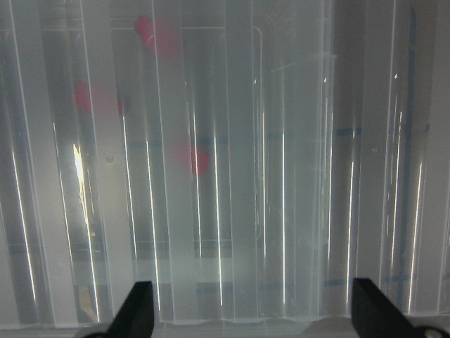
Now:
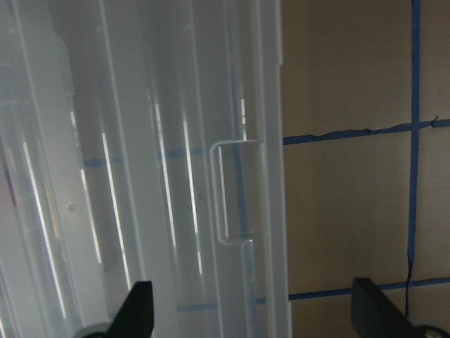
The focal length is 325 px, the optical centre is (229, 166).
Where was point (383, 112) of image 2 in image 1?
out of view
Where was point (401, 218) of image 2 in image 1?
out of view
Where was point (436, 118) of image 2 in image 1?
out of view
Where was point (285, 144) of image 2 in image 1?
out of view
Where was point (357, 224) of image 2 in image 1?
out of view
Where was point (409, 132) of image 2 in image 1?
out of view
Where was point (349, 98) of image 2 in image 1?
out of view
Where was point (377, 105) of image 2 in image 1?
out of view
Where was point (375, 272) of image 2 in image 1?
out of view
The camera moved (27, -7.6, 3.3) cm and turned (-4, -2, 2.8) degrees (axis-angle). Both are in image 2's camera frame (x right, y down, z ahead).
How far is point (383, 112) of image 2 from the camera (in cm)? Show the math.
Same point in image 1: out of view, so can't triangulate
Depth by eye ≈ 42.2 cm
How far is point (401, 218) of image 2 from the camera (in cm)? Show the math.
Same point in image 1: out of view, so can't triangulate
Depth by eye ≈ 45.8 cm
